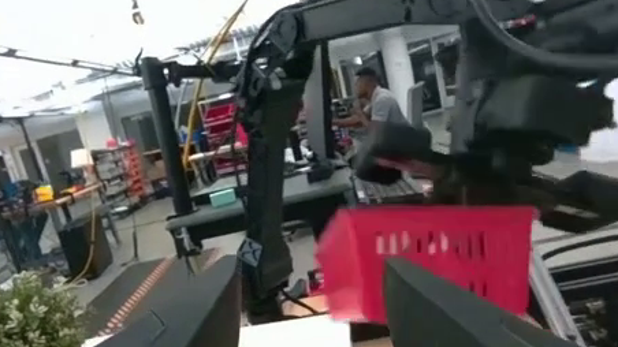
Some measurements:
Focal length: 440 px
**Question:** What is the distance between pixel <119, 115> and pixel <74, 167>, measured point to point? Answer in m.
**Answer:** 0.77

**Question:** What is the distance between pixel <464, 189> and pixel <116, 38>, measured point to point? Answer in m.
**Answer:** 4.98

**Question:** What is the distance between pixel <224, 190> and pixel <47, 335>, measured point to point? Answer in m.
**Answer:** 0.66

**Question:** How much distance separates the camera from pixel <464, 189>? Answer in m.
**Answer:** 0.31

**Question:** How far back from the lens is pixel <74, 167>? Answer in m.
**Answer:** 4.69

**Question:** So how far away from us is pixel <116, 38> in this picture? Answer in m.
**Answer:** 4.58

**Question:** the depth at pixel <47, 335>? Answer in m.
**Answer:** 0.49

